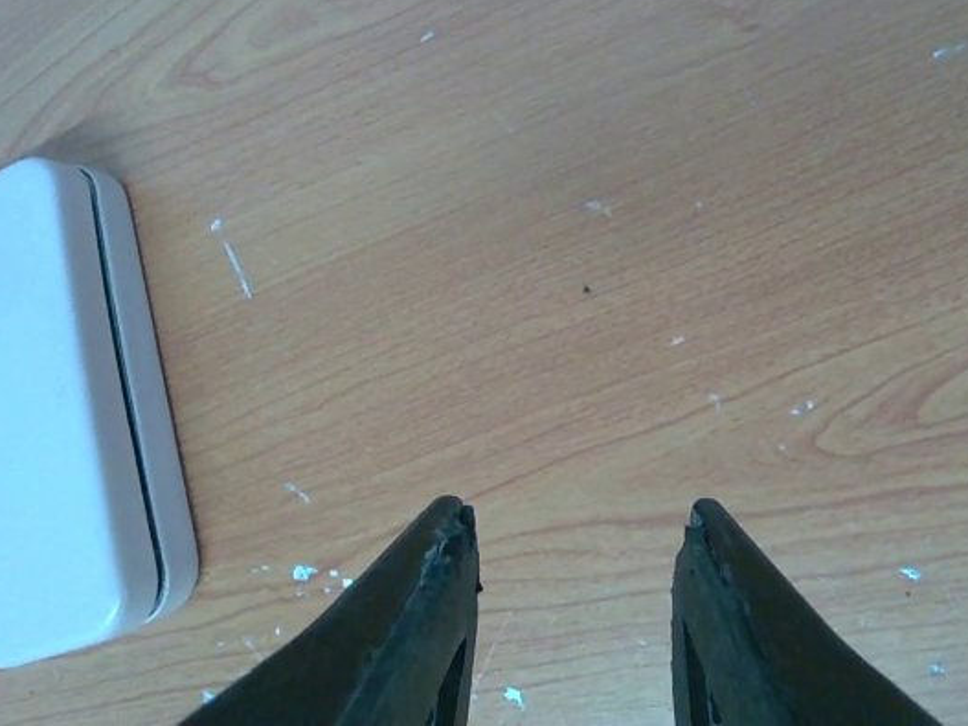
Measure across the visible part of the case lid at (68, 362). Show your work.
Real span ≈ 15.8 cm
Edge pixels: (68, 166), (68, 649)
Span in the image = 649 - 166 = 483 px
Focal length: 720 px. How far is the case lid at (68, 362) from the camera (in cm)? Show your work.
Depth = focal length × real span / span in the image = 720 × 15.8 / 483 = 23.6 cm
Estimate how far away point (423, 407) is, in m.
0.226
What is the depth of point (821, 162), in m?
0.198
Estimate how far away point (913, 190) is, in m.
0.191
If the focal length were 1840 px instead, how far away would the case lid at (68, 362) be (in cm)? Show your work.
Depth = focal length × real span / span in the image = 1840 × 15.8 / 483 = 60.2 cm
